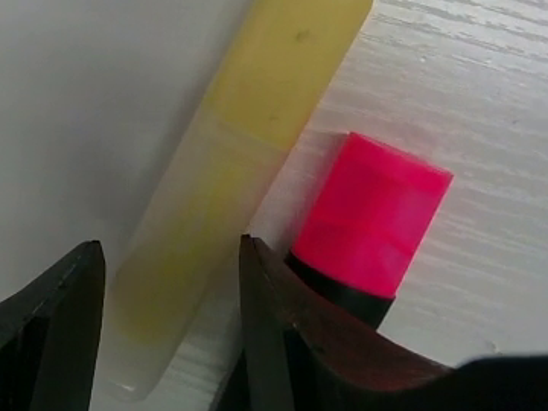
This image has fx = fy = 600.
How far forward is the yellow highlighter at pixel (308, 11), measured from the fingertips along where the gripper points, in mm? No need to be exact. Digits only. 29
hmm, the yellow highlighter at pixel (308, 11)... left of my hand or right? right
